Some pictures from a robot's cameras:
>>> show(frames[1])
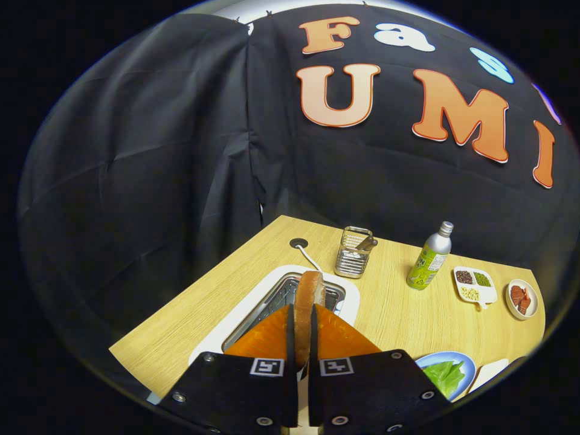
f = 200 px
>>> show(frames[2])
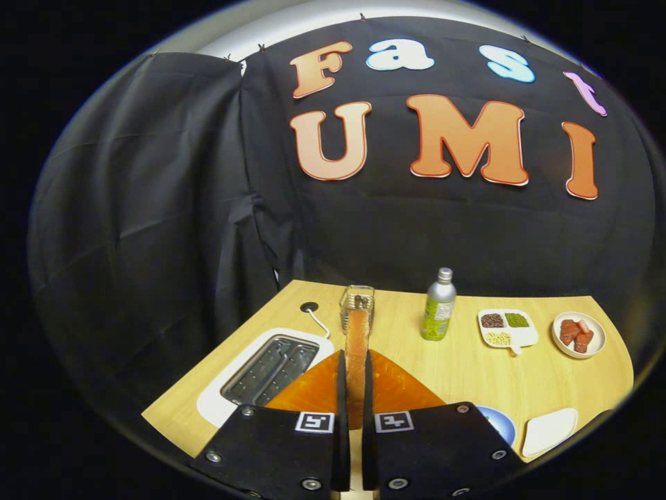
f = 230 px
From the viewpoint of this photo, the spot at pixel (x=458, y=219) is 59.7 centimetres away.
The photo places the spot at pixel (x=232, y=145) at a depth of 77.5 centimetres.
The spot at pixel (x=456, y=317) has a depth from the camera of 50.5 centimetres.
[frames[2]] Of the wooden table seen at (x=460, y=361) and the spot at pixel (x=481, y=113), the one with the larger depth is the spot at pixel (x=481, y=113).
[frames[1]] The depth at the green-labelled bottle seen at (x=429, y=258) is 33.4 centimetres.
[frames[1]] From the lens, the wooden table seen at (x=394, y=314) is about 32.1 centimetres away.
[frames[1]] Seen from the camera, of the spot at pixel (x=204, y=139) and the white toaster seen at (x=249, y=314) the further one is the spot at pixel (x=204, y=139).
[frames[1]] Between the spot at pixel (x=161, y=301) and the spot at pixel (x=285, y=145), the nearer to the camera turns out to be the spot at pixel (x=161, y=301).
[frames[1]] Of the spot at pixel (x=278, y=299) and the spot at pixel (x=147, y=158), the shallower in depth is the spot at pixel (x=278, y=299).
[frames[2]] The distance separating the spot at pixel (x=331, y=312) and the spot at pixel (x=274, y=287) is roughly 51.8 centimetres.
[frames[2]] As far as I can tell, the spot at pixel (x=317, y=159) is 75.4 centimetres from the camera.
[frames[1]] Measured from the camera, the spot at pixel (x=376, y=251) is 53.2 centimetres away.
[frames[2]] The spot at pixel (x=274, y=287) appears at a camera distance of 103.3 centimetres.
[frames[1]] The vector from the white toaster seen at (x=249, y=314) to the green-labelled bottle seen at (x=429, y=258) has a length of 37.2 centimetres.
